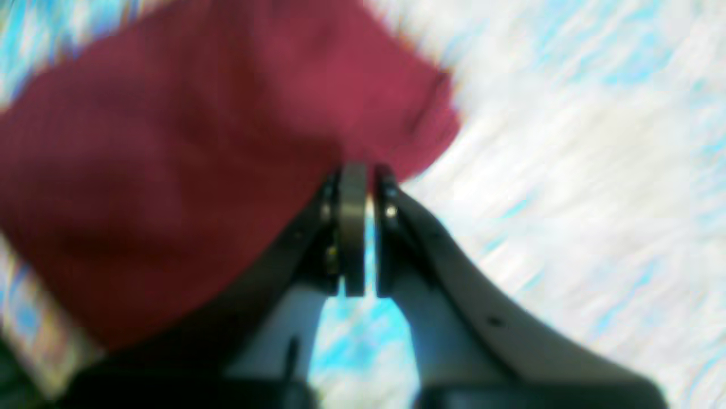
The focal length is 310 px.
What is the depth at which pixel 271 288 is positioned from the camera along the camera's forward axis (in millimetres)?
64

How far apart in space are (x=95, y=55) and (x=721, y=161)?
0.379 metres

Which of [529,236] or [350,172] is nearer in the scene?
[350,172]

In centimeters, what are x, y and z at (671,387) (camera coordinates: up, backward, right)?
(-10.9, -18.3, 18.6)

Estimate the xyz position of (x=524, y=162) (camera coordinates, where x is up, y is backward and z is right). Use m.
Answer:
(0.026, -0.188, 0.098)

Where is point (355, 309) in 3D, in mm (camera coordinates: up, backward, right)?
(-58, -174, -4)

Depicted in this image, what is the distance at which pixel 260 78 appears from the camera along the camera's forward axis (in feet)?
0.546

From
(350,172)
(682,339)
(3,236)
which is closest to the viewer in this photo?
(350,172)

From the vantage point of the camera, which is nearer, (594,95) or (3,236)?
(3,236)

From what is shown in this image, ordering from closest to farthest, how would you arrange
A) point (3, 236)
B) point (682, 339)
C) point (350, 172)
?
point (350, 172)
point (3, 236)
point (682, 339)

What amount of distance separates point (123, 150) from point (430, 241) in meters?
0.169

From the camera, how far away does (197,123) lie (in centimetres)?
16.7

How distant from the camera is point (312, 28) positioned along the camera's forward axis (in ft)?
0.570

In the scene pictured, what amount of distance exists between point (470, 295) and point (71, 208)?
0.635 feet

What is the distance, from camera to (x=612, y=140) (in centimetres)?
19.3

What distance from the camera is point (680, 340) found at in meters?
0.185

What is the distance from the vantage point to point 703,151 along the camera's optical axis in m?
0.195

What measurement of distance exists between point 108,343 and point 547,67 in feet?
0.958

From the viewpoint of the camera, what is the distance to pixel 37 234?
0.154m

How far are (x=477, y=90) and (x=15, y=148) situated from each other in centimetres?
25.3

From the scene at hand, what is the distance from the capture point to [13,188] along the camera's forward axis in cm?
15.3

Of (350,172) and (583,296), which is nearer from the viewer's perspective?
(350,172)

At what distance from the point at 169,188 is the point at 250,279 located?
4.98 inches
